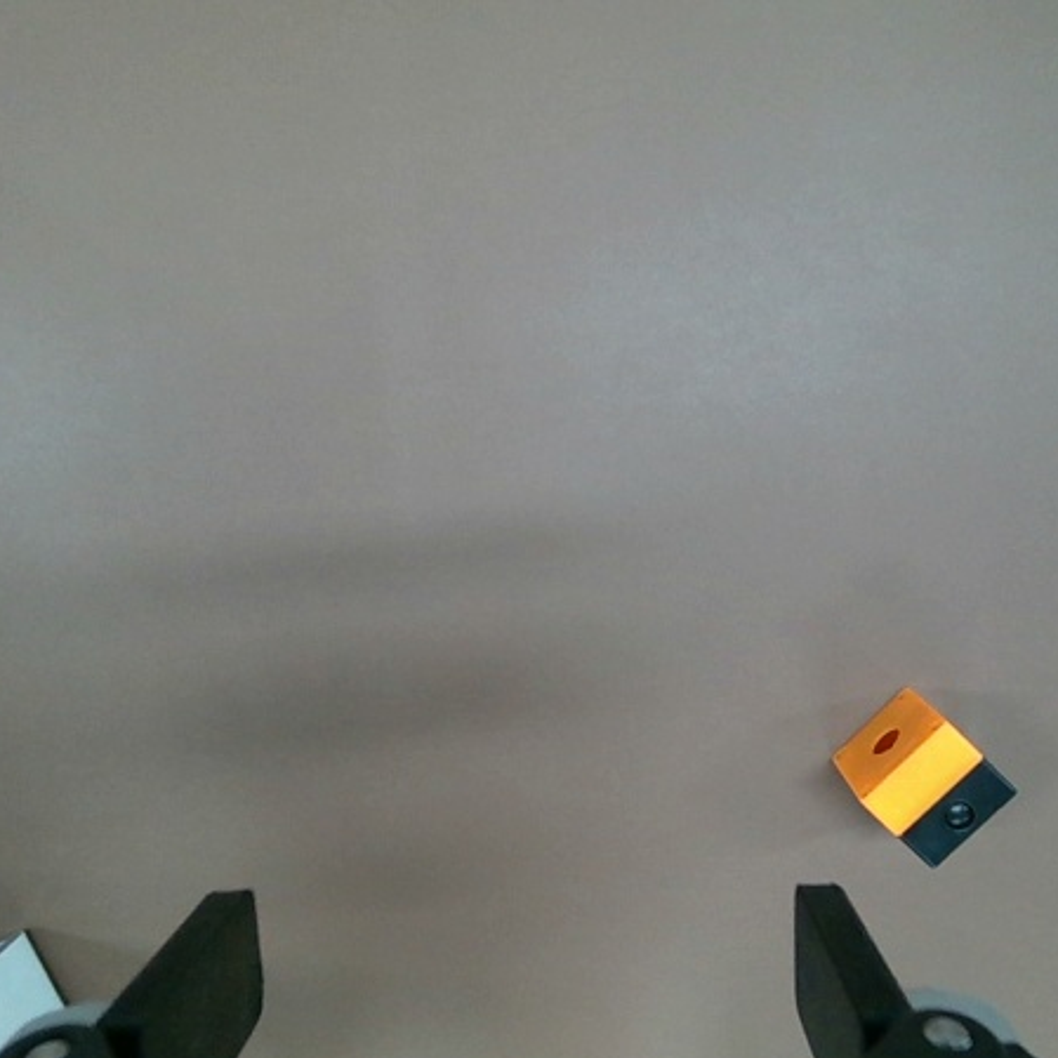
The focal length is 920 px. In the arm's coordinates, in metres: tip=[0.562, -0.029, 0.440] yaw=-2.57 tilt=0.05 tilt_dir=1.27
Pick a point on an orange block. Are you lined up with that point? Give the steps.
Orange block: at (908, 755)
Spot straight below the gripper: (592, 558)
Gap right in the image ≈ 0.191 m
Gap up in the image ≈ -0.111 m
Image right, in the arm's axes = (cos(yaw), sin(yaw)) = (cos(-2.57), sin(-2.57)) = (-0.841, -0.541)
Image up, in the arm's axes = (-sin(yaw), cos(yaw)) = (0.541, -0.841)
Move = gap right * image right + gap up * image up = 0.191 * (-0.841, -0.541) + (-0.111) * (0.541, -0.841) = (-0.221, -0.010) m
New position = tip + move = (0.562, -0.029) + (-0.221, -0.010) = (0.341, -0.039) m
Length of the move = sqrt((-0.221)^2 + (-0.010)^2) = 0.221 m
Lined up (within 0.02 m)? 0.221 >= 0.02, so no
